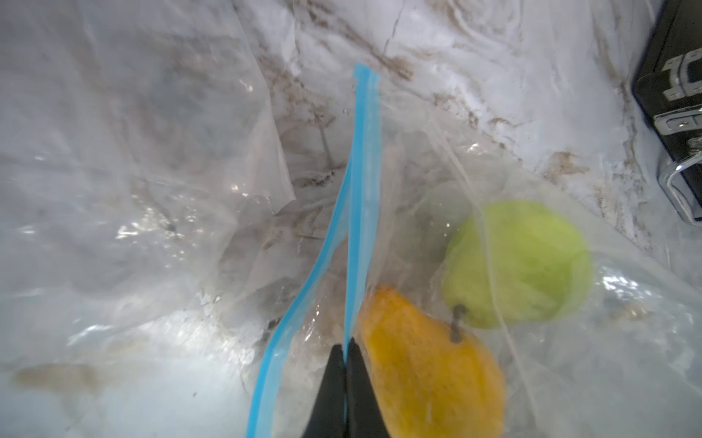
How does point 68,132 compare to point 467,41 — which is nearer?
point 68,132

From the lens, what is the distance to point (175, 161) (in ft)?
0.408

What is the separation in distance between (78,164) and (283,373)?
0.461 ft

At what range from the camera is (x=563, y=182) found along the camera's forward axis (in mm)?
228

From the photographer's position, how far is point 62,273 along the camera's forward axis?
111 mm

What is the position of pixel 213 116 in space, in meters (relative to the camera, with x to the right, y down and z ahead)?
(-0.070, -0.050, 0.130)

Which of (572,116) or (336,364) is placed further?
(572,116)

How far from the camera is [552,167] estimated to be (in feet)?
0.730

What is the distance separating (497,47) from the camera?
0.197 meters

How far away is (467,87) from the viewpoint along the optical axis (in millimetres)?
188

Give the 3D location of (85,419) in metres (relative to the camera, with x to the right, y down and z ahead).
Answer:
(-0.122, 0.088, 0.115)

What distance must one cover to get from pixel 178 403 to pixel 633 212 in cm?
43.8

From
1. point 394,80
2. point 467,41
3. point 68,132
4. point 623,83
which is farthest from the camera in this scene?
point 623,83

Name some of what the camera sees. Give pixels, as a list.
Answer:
- orange fruit [429, 368]
- pear [520, 265]
- strip [360, 170]

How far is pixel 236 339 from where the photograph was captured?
0.445 ft

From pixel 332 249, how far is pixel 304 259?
0.018 meters

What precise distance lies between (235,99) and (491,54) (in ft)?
0.645

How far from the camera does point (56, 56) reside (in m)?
0.108
